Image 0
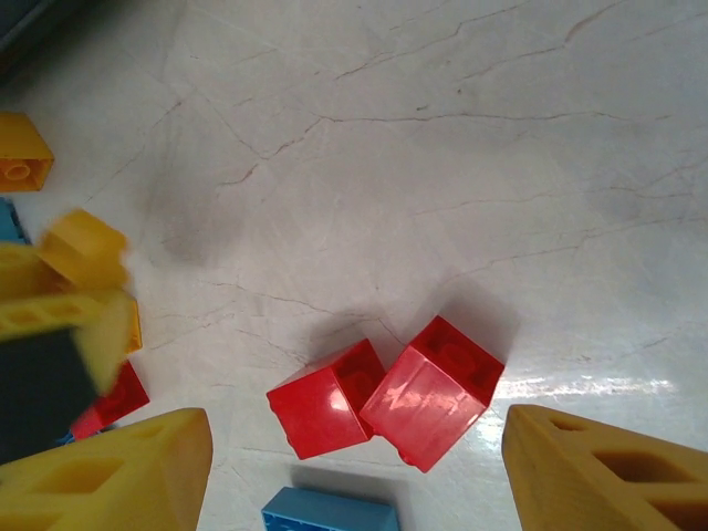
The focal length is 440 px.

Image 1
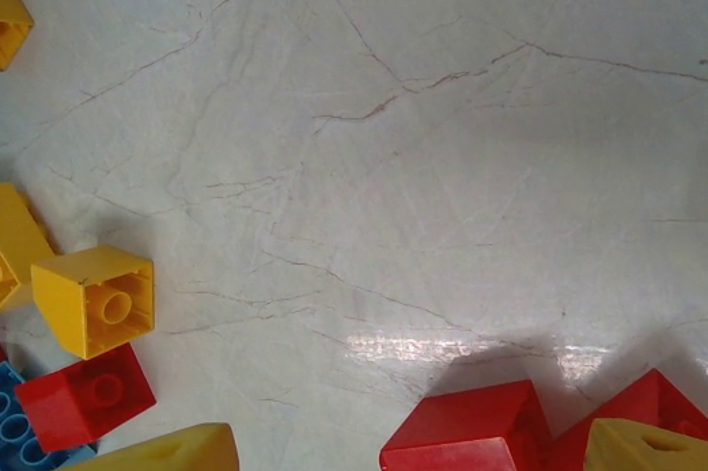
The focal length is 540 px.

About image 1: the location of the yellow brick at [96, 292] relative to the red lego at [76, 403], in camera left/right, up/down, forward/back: 0.6 inches to the right, 1.8 inches up and 0.5 inches back
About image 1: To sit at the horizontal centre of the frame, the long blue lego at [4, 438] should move right.
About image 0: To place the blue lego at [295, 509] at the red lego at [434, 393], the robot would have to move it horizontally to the right in the image.
